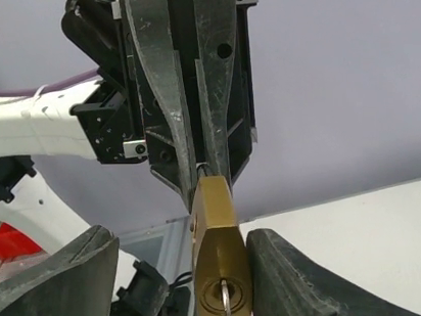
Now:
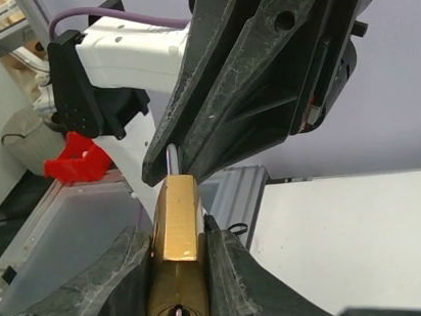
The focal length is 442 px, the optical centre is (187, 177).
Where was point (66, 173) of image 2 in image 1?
[5, 248]
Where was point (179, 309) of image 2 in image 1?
moved
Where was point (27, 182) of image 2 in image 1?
out of view
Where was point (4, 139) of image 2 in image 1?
out of view
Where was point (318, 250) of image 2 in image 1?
hidden
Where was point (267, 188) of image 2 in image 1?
hidden
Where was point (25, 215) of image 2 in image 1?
out of view
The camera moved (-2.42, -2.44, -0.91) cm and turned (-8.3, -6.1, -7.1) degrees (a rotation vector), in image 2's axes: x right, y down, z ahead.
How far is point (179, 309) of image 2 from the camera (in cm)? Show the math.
Same point in image 1: it moved, so can't triangulate
Estimated depth: about 11.7 cm
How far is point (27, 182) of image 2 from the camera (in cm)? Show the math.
Same point in image 1: out of view, so can't triangulate
Estimated depth: about 281.0 cm
